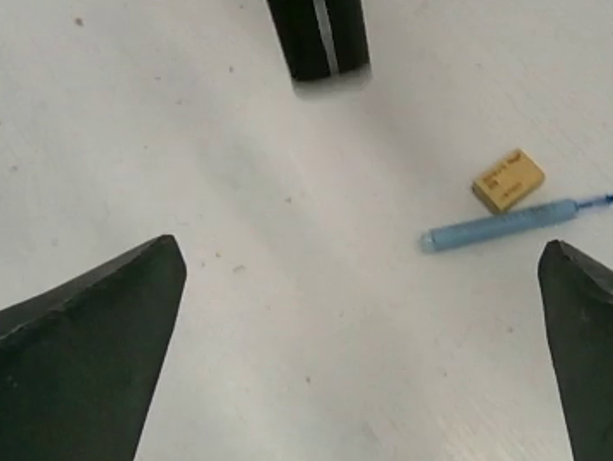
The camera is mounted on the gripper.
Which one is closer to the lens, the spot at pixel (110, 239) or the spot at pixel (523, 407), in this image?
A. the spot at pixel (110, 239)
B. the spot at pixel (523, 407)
B
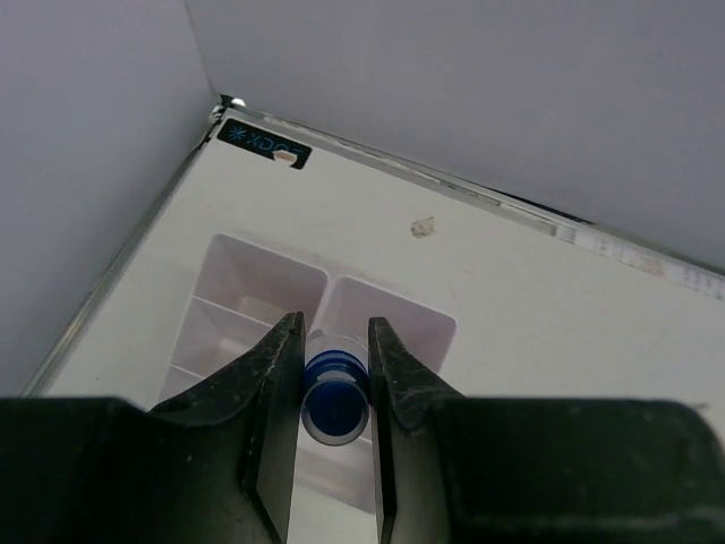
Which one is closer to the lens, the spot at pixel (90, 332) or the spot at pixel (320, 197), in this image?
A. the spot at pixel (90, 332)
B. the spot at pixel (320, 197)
A
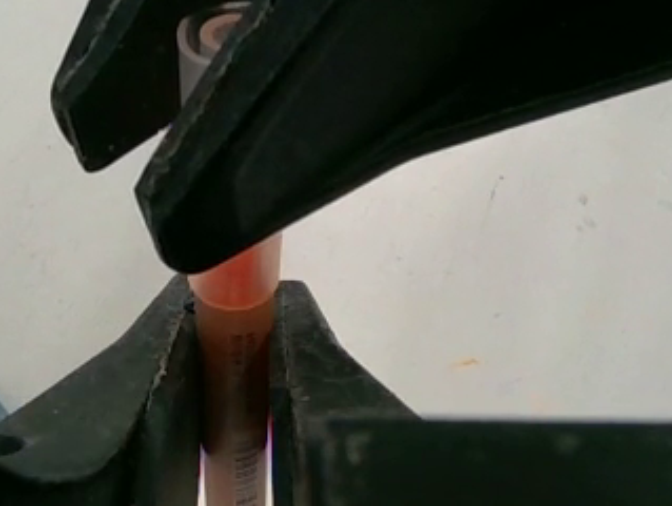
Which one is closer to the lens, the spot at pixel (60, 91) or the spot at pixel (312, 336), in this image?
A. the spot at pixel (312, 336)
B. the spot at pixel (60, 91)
B
